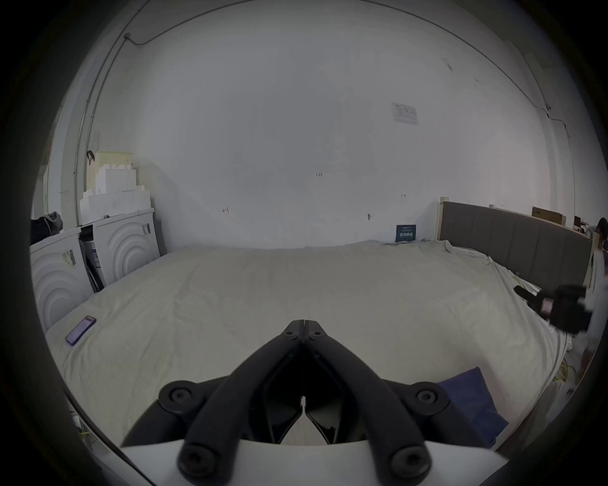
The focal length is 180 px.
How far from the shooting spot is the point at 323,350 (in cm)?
7.6

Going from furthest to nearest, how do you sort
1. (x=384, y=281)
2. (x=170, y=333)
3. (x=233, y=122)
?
(x=233, y=122)
(x=384, y=281)
(x=170, y=333)

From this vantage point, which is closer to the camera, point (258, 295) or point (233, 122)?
point (258, 295)

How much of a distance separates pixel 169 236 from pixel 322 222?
121.8 centimetres

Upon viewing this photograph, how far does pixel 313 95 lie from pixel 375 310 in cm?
129.2

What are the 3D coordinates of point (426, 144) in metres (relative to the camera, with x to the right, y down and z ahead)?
(0.926, -0.754, 1.022)

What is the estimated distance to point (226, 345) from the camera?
14.01 inches

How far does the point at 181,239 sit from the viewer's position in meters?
1.20

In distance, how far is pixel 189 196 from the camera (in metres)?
1.12

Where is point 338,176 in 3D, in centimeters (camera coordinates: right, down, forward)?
(21.7, -43.6, 110.2)

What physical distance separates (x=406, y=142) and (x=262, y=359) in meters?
1.45

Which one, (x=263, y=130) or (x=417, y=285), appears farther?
(x=263, y=130)

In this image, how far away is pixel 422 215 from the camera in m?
1.17

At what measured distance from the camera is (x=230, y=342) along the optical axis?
367mm

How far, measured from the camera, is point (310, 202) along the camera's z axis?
1.15 meters

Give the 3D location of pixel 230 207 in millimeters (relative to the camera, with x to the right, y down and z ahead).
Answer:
(-510, -248, 1147)

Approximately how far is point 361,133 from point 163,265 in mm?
1473

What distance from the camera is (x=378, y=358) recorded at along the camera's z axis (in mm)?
314

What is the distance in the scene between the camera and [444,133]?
0.98 meters

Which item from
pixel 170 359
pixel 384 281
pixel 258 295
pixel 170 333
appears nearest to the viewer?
pixel 170 359

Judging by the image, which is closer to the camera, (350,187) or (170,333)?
(170,333)

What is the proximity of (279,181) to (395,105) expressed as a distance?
3.424 feet

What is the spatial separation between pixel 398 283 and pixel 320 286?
297 mm
